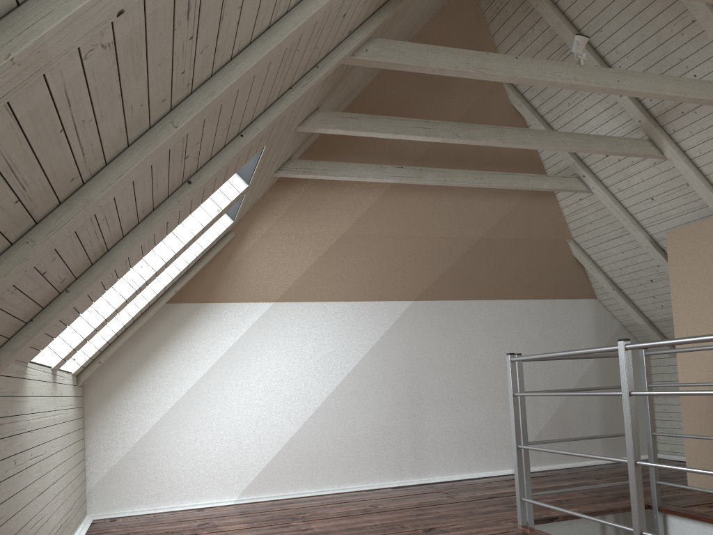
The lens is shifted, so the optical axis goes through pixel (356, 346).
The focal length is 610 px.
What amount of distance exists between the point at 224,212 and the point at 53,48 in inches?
92.3

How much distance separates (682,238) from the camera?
3645 mm

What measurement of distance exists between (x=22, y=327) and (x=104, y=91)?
3.20 ft

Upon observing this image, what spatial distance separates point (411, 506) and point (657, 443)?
2.54 metres

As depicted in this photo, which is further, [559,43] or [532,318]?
[532,318]

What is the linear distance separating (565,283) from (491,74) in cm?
265

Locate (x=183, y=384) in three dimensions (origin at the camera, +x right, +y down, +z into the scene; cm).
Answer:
(-109, 24, 387)

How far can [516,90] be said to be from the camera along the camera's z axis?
12.3 feet

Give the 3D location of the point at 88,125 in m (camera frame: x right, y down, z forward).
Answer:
(-0.46, -0.38, 1.06)

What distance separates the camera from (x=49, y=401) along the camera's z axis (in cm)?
257

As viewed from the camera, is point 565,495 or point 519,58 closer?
point 519,58

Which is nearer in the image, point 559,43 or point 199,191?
point 199,191

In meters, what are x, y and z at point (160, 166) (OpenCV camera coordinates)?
(-0.50, -0.46, 1.57)

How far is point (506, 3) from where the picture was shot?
3.32 meters

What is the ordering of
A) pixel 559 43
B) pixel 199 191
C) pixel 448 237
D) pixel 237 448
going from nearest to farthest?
pixel 199 191 < pixel 559 43 < pixel 237 448 < pixel 448 237

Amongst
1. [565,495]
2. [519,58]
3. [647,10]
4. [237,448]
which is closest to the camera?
[519,58]

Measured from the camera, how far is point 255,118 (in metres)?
1.99

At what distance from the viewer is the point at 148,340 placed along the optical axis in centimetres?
383

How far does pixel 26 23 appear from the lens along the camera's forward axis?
68 centimetres

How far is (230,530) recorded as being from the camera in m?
3.17

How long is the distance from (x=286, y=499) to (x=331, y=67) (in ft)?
8.96

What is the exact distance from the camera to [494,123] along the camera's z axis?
3845 mm

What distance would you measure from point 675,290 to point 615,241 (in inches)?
25.7
